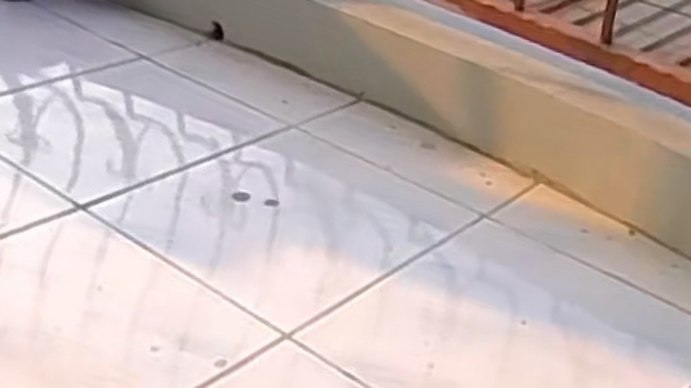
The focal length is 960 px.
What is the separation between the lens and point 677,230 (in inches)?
39.57

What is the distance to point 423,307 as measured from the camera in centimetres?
91.4

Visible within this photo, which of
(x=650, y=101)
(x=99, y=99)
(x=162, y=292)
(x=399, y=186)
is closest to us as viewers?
(x=162, y=292)

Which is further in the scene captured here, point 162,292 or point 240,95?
point 240,95

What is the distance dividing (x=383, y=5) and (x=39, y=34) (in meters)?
0.57

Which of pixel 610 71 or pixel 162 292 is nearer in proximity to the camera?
pixel 162 292

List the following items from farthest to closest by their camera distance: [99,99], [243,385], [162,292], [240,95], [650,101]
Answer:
[99,99], [240,95], [650,101], [162,292], [243,385]

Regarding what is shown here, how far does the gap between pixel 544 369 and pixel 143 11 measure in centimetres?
96.2

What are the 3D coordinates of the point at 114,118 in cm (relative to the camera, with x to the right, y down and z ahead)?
(-43.7, -14.7, 190.7)

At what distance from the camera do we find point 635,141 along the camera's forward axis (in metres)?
1.02

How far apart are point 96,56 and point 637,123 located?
810mm

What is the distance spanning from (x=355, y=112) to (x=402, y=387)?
21.20 inches

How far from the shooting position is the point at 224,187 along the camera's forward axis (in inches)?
64.89

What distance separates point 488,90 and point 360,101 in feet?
0.69

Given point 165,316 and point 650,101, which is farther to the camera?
point 650,101

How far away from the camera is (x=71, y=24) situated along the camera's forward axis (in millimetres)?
1522

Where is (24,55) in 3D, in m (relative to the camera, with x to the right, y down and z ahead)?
(-0.509, -0.226, 1.606)

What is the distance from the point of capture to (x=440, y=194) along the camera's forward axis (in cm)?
111.6

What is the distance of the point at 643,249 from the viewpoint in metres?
1.02

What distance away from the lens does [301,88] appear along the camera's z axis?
1325mm

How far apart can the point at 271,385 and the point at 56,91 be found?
1.33 m

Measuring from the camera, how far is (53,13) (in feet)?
5.06

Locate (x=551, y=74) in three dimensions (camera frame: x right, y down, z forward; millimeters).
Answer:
(246, -143, 1118)
